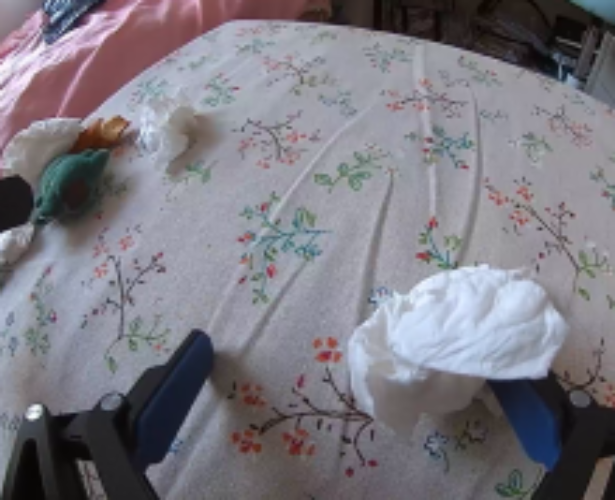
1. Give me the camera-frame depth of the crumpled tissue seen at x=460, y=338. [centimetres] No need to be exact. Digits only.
6
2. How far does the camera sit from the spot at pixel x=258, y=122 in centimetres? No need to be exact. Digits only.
19
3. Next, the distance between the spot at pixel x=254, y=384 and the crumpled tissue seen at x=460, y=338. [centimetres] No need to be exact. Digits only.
7
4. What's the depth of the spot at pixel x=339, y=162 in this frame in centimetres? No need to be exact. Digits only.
16
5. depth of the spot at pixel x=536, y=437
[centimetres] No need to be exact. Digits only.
6
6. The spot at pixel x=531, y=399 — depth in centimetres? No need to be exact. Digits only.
6
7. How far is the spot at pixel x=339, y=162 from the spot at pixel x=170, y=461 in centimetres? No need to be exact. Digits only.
15
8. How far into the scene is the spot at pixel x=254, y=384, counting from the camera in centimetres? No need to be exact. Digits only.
10
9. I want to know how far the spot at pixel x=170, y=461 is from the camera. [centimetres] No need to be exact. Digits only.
9
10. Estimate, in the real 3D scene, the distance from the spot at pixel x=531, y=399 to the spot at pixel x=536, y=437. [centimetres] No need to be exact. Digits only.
1
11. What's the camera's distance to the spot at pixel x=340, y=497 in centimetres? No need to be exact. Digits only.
8
